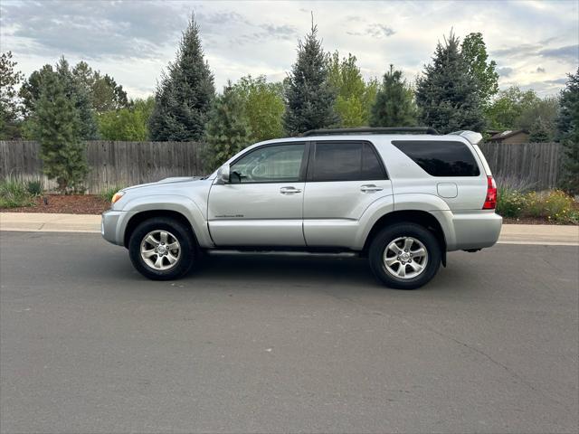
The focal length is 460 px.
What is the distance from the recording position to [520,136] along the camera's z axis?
53719 mm

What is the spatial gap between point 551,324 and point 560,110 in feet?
72.9

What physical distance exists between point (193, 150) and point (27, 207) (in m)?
6.00

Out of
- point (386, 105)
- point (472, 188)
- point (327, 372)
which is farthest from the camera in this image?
point (386, 105)

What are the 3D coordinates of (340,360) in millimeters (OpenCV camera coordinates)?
(429, 1202, 3885)

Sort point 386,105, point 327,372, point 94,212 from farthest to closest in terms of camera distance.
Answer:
point 386,105, point 94,212, point 327,372

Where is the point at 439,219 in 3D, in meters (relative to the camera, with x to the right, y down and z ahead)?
(1.85, 0.03, 5.72)

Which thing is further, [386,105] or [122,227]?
[386,105]

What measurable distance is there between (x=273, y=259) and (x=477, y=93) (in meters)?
13.1

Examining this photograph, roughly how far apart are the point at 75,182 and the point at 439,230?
43.8 ft

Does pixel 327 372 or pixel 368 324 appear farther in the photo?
pixel 368 324

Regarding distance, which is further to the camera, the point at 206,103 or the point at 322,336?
the point at 206,103

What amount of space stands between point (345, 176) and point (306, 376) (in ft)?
9.66

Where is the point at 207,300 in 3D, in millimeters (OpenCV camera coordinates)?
(-961, 982, 5438)

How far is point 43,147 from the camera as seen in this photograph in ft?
49.8

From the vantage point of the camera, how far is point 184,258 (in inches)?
241

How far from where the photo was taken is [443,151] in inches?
230

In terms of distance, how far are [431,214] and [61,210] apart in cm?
1063

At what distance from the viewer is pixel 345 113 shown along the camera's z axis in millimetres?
27547

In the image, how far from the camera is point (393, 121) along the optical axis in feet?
51.1

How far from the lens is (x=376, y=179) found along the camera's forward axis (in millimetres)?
5848

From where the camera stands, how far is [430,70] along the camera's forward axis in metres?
17.0

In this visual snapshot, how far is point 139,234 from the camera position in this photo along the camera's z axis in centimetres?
612
